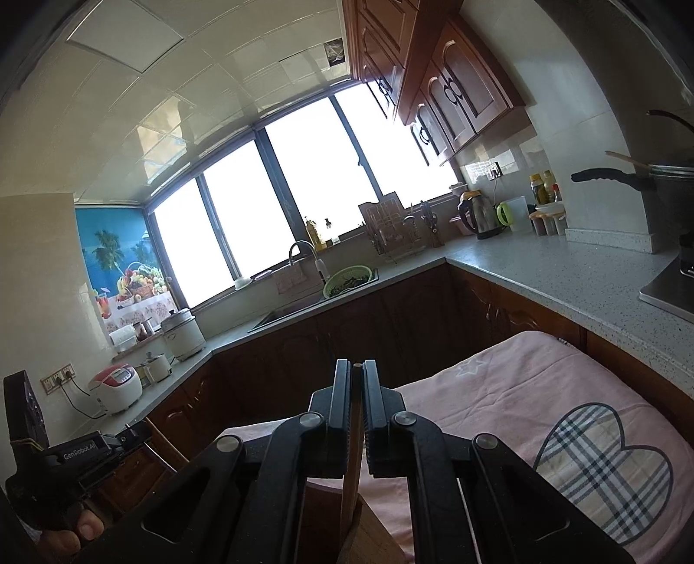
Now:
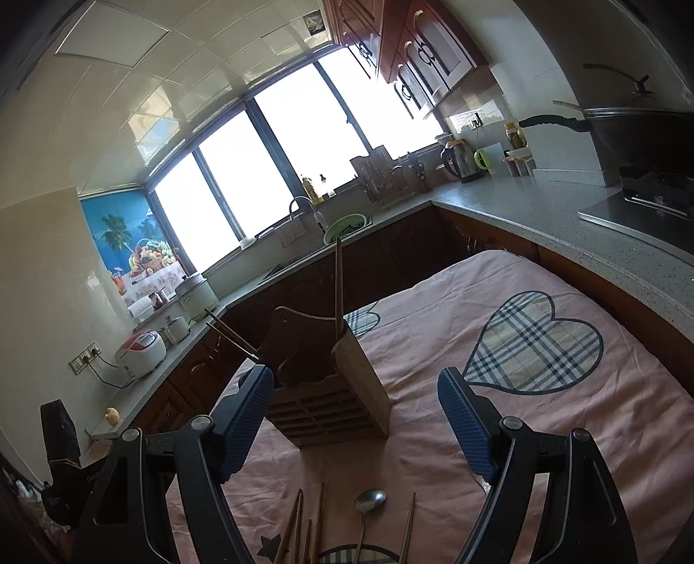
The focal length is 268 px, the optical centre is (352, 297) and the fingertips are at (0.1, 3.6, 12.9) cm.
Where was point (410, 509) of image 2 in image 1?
out of view
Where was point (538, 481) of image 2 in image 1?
out of view
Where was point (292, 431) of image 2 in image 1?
out of view
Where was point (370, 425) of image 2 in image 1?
out of view
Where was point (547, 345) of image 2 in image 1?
[616, 487]
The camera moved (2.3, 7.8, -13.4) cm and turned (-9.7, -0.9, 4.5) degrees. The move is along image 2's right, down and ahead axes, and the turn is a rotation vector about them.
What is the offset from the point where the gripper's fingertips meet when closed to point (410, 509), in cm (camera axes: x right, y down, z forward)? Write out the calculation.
Match in image 1: out of view, so can't triangulate
Depth by eye ~ 18.3 cm
Right of the camera ~ 5.3 cm
Down from the camera ~ 19.4 cm
Offset = (right, down, depth) - fingertips = (5.3, 19.4, 18.3) - (0.1, 3.6, 12.9) = (5.2, 15.8, 5.4) cm
Would closing now pinch that exact spot? no
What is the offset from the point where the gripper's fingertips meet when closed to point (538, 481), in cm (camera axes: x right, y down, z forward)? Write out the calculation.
Match in image 1: out of view, so can't triangulate
Depth by eye ~ 13.9 cm
Right of the camera ~ 15.4 cm
Down from the camera ~ 15.2 cm
Offset = (right, down, depth) - fingertips = (15.4, 15.2, 13.9) - (0.1, 3.6, 12.9) = (15.3, 11.6, 1.0) cm
Would closing now pinch that exact spot? no
